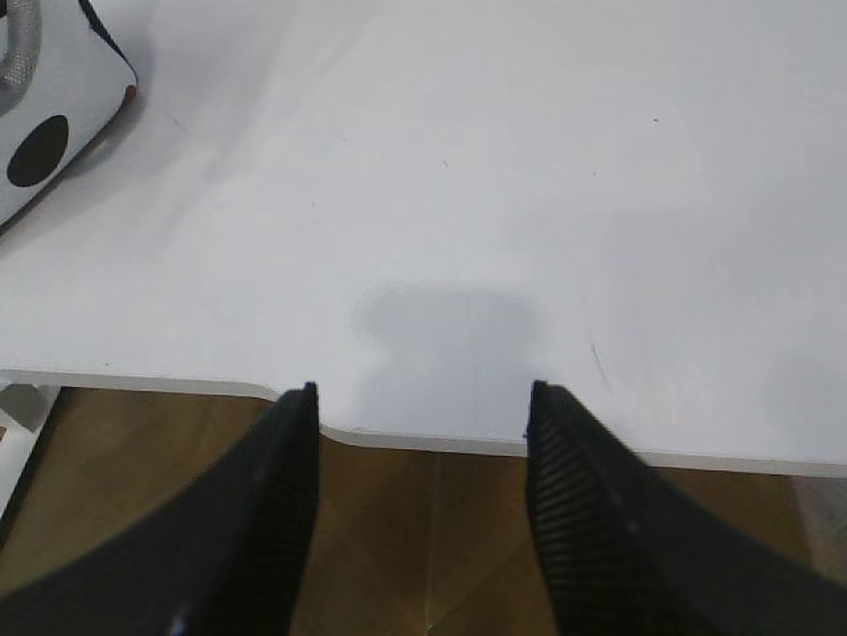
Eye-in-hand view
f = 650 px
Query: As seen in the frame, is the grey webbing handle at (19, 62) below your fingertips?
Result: no
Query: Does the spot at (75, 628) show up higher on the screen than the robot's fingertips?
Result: no
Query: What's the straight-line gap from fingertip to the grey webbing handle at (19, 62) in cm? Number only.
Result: 33.3
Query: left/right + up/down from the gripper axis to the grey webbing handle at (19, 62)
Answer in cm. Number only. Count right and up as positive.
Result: -20.1, 4.2
